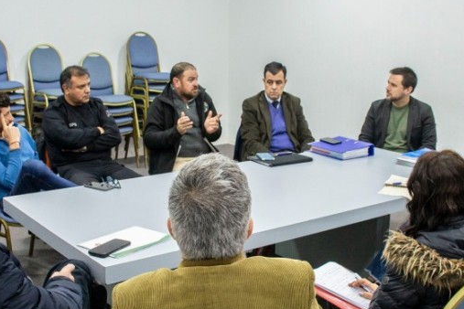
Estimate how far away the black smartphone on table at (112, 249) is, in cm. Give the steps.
Edges: (92, 256), (125, 239)
True span: about 12.5 cm
Span in pixels = sqrt((125 - 92)^2 + (256 - 239)^2) = 37 px
Focal length: about 620 px
Depth = focal length * true span / span in pixels = 620 * 12.5 / 37 = 209.5 cm
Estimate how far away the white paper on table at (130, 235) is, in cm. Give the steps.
Edges: (78, 244), (168, 234)
True span: about 32.8 cm
Span in pixels = sqrt((168 - 78)^2 + (244 - 234)^2) = 91 px
Depth = focal length * true span / span in pixels = 620 * 32.8 / 91 = 223.5 cm
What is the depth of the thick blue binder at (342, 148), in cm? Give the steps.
Edges: (312, 142), (372, 155)
True span: about 36.9 cm
Span in pixels = sqrt((372 - 312)^2 + (155 - 142)^2) = 61 px
Depth = focal length * true span / span in pixels = 620 * 36.9 / 61 = 375.0 cm
